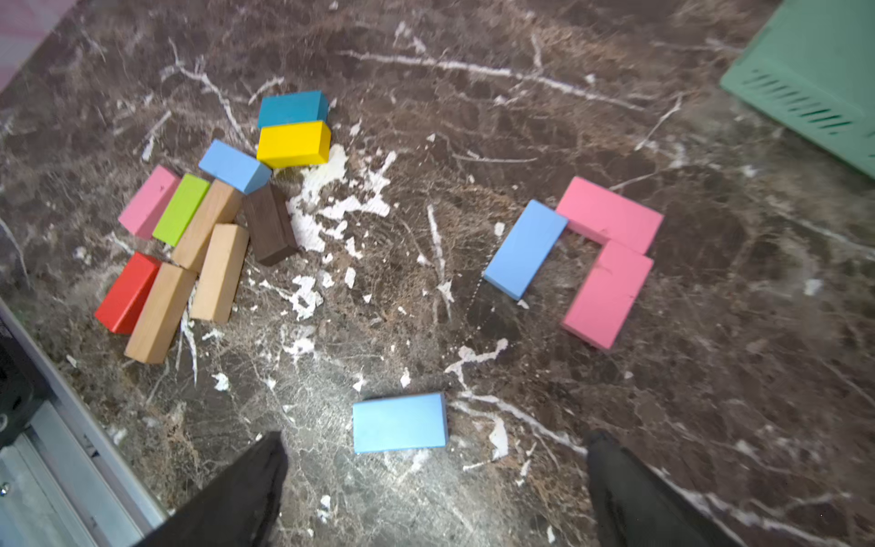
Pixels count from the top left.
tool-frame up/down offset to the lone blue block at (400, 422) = Down: 3.1 in.
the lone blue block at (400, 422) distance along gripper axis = 2.9 in.
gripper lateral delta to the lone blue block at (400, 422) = Left: 0.9 in.
